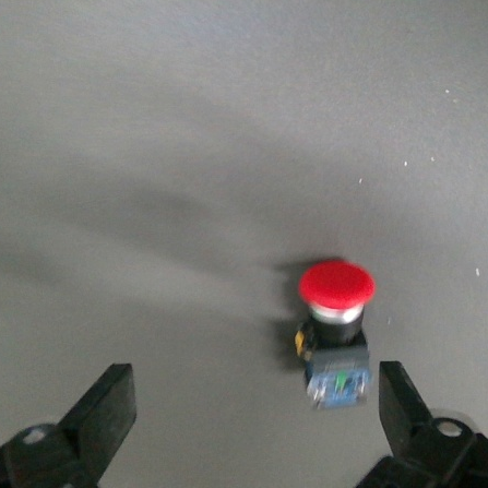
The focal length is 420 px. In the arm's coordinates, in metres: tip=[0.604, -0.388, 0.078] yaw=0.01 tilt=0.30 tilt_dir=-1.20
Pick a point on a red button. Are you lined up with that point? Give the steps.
Red button: at (336, 285)
Spot straight below the gripper: (250, 288)
Offset right in the image ~ 0.044 m
Offset up in the image ~ 0.013 m
Image right, in the arm's axes = (cos(yaw), sin(yaw)) = (cos(0.01), sin(0.01)) = (1.000, 0.010)
Image up, in the arm's axes = (-sin(yaw), cos(yaw)) = (-0.010, 1.000)
Move = offset right * image right + offset up * image up = 0.044 * (1.000, 0.010) + 0.013 * (-0.010, 1.000) = (0.044, 0.013) m
Goal = tip + move = (0.604, -0.388) + (0.044, 0.013) = (0.648, -0.375) m
Distance to move = sqrt(0.044**2 + 0.013**2) = 0.046 m
Lined up (within 0.02 m)? 0.046 >= 0.02, so no
